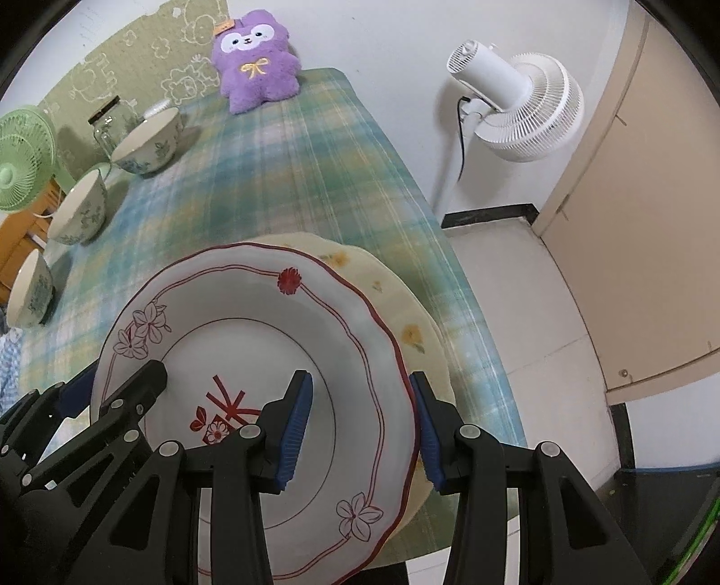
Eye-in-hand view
Query: what's the gap in depth from the pale yellow flowered plate at <405, 315> to point <279, 144>
Result: 13.8 centimetres
Query: How distant is the white floor fan at <518, 104> from point <556, 124>?
Result: 9.6 centimetres
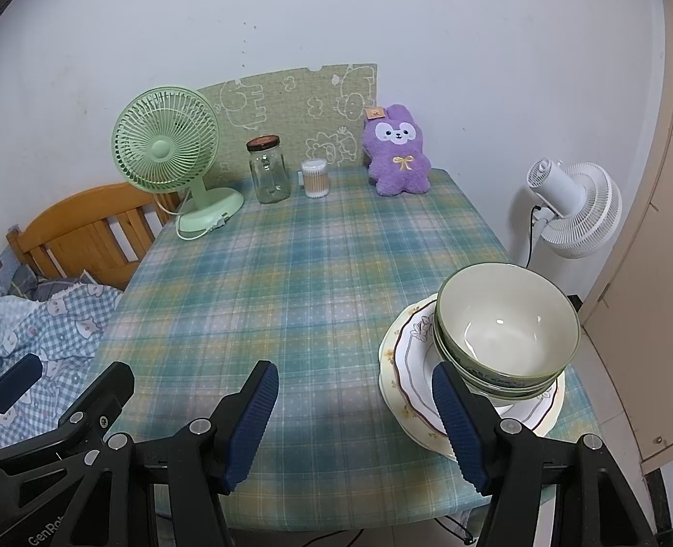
Query: what's the gap in depth from point <376, 515> to the white fan at <576, 209>
Result: 36.9 centimetres
Query: How distant is the white fan at <576, 209> from point <175, 445>?
Result: 86.2 centimetres
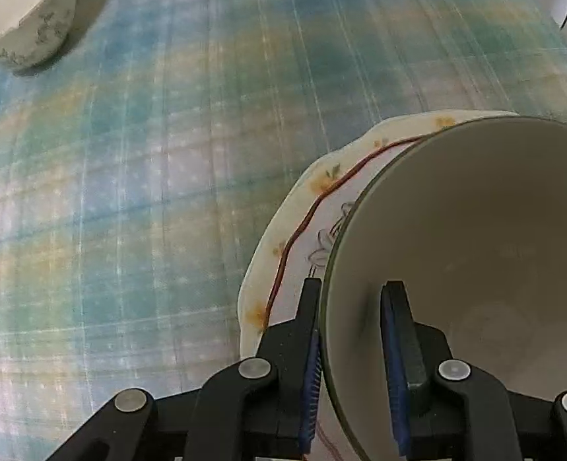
Query: what's the gap in depth from point <433, 125> to the table at <227, 69>
Result: 8.7 centimetres
Query: How distant is the pale green bowl at <504, 252> from the table at <227, 69>?
Result: 21.3 centimetres
